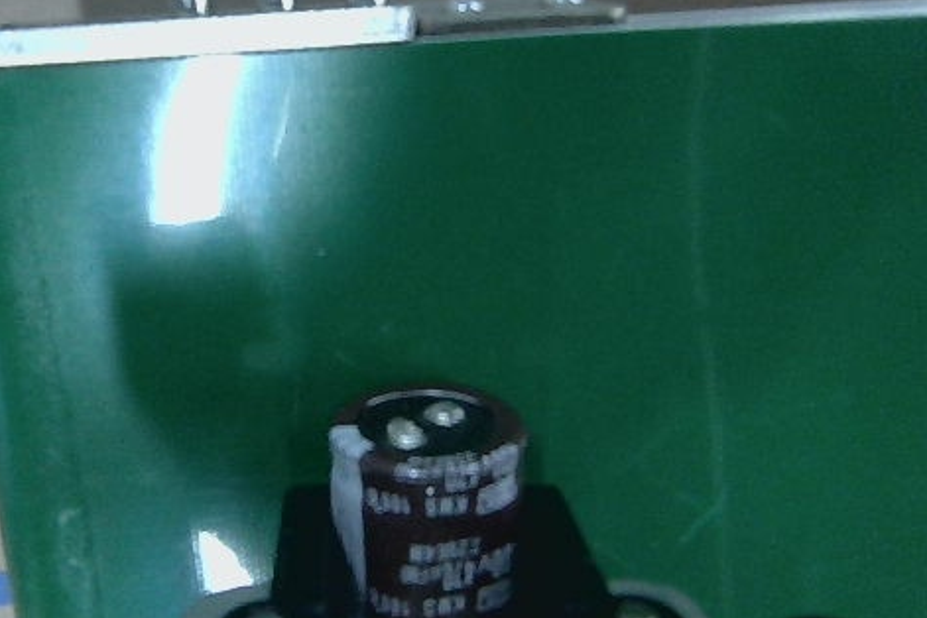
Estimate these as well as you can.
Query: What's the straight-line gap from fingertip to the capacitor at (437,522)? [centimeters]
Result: Estimated at 3.1 cm.
